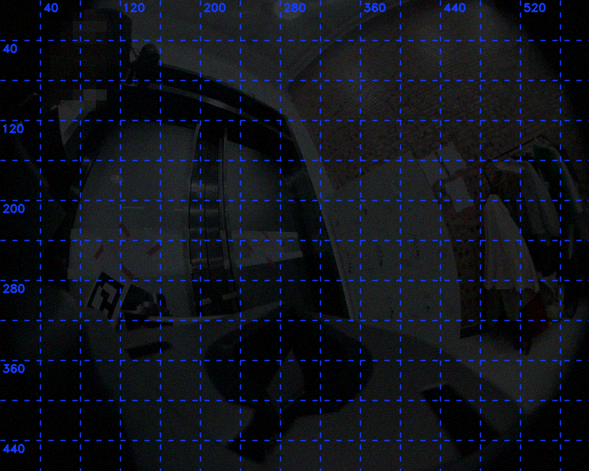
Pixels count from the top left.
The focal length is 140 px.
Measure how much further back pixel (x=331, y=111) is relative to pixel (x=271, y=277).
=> about 0.81 m
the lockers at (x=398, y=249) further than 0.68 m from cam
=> yes
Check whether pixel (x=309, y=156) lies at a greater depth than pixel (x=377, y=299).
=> yes
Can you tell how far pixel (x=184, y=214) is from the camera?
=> about 0.69 m
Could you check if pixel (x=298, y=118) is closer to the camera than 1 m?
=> no
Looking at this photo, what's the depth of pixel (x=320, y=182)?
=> about 1.63 m
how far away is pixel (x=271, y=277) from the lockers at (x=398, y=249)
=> about 1.01 m
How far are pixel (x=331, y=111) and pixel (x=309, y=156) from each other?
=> about 1.02 m
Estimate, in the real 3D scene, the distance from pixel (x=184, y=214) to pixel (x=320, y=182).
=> about 1.44 m
